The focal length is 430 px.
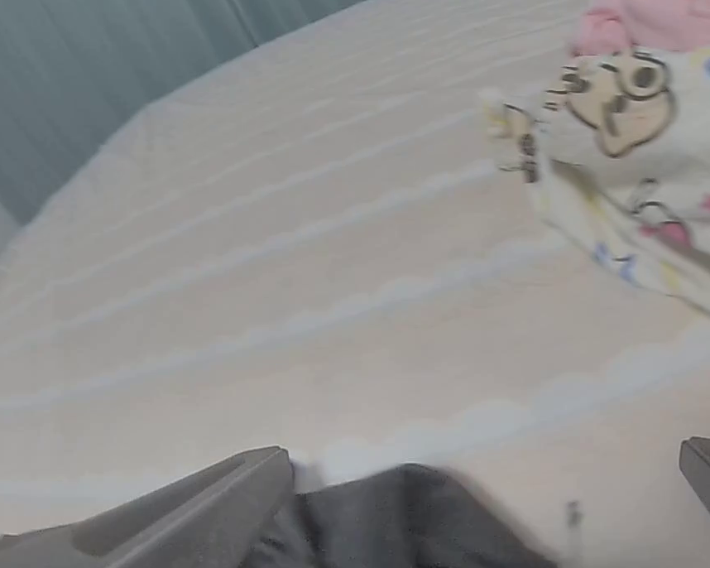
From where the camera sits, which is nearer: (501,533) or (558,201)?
(501,533)

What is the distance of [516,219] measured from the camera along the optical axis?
201 mm

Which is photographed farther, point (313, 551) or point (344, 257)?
point (344, 257)

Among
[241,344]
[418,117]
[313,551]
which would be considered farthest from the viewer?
[418,117]

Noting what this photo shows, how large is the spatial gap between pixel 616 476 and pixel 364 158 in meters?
0.27

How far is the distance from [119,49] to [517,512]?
1.78m

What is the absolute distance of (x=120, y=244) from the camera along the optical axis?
44.8 cm

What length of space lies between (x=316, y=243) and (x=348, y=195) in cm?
4.5

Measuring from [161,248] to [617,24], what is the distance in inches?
15.22

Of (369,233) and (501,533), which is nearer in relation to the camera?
(501,533)

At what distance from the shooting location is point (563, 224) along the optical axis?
0.18 meters

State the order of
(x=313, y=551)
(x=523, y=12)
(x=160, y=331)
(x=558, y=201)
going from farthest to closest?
1. (x=523, y=12)
2. (x=160, y=331)
3. (x=558, y=201)
4. (x=313, y=551)

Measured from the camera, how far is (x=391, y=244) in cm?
23.4

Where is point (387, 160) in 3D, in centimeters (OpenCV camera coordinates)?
(2.2, -8.8, 30.1)

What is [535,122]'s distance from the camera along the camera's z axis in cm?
18.1

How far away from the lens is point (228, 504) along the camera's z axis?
3.03 inches

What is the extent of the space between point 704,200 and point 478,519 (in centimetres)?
12.0

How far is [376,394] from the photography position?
17.6 cm

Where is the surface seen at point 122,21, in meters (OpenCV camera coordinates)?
(-0.860, -0.860, 1.297)

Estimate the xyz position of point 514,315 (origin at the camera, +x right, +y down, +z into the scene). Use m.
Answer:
(0.064, 0.014, 0.166)

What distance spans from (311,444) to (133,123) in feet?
3.99

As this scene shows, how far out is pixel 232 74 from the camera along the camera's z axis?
909mm

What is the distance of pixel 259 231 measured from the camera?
1.034 feet
